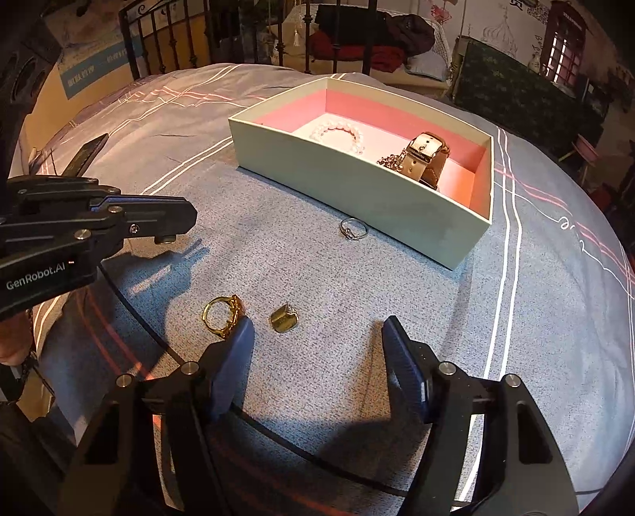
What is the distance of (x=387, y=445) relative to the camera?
0.09 m

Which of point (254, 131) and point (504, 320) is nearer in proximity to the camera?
point (504, 320)

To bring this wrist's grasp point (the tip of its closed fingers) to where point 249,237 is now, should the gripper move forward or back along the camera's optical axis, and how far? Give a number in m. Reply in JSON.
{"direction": "forward", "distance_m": 0.023}

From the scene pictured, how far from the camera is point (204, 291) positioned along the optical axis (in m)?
0.13

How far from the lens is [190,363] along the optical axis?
2.92 inches

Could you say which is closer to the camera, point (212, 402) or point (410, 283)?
point (212, 402)

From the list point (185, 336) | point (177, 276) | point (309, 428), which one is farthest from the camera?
point (177, 276)

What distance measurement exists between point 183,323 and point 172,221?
0.183 feet

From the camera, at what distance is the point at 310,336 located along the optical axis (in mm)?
118

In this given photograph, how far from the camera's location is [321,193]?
0.553ft

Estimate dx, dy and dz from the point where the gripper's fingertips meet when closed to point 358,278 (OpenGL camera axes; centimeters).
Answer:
(2.3, 2.4, -0.9)

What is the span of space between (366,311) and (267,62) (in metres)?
1.68

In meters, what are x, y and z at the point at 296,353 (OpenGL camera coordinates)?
(-0.010, -0.047, -0.112)

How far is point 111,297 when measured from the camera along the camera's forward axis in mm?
118

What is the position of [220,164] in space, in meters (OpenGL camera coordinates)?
(-0.091, 0.087, -0.208)

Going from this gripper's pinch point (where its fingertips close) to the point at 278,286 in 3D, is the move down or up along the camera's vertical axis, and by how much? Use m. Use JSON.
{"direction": "up", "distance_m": 0.020}

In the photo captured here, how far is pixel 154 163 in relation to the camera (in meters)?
0.22

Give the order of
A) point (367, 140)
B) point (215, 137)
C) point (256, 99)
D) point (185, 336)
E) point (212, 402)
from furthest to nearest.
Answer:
point (256, 99)
point (215, 137)
point (367, 140)
point (185, 336)
point (212, 402)

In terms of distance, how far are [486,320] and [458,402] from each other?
0.09 m

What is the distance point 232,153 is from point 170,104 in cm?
32.8

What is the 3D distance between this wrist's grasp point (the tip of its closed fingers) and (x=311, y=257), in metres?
0.04

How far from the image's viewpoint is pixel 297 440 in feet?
0.28

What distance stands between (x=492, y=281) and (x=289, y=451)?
0.16m

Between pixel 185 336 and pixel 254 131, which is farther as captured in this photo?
pixel 254 131

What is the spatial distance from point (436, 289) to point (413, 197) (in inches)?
2.27

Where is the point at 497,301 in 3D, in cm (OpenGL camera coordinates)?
(12.2, -3.1, -13.0)

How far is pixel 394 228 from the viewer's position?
15.1 cm
